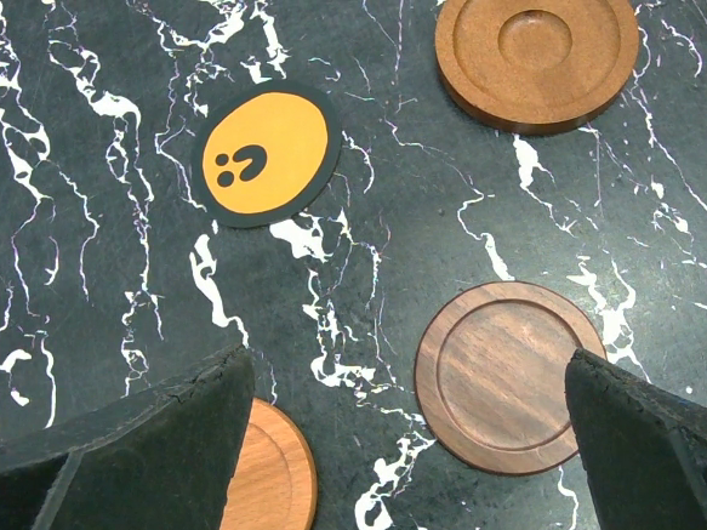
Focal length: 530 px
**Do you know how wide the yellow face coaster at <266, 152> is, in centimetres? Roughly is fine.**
About 9 cm.

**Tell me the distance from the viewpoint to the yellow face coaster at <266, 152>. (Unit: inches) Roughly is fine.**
About 11 in.

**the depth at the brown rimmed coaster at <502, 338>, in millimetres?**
About 247 mm.

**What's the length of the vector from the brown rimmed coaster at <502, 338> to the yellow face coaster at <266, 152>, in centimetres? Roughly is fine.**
About 16 cm.

